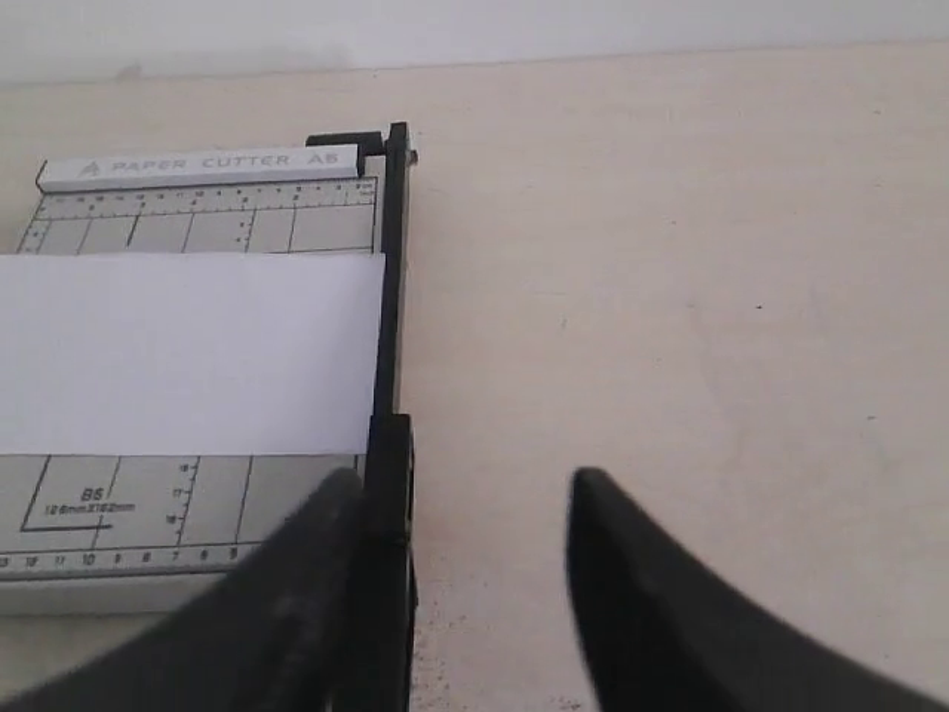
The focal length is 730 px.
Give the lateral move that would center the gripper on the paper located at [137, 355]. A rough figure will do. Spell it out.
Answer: left by fourteen centimetres
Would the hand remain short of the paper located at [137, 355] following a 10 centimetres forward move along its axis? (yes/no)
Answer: yes
